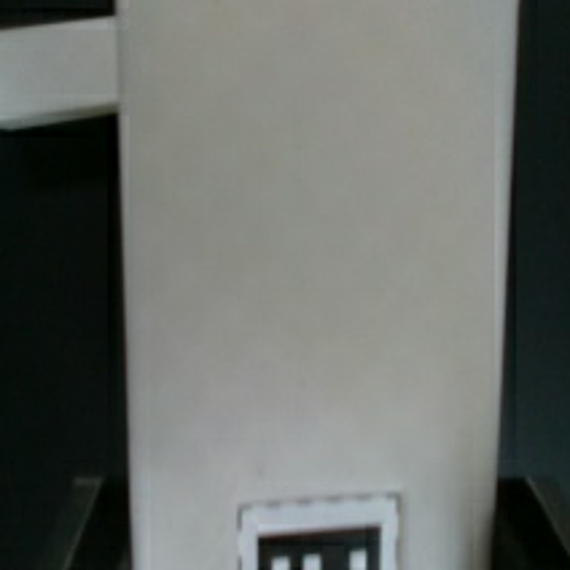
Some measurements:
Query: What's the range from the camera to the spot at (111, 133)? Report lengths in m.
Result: 0.213 m from the camera.
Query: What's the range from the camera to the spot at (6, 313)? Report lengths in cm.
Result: It's roughly 21.4 cm from the lens.
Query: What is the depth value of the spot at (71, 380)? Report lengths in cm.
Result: Somewhere near 22.1 cm.
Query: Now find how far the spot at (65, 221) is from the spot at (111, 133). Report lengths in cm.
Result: Roughly 3.4 cm.
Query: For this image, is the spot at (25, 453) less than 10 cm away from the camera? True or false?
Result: false
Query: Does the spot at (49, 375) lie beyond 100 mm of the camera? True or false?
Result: true
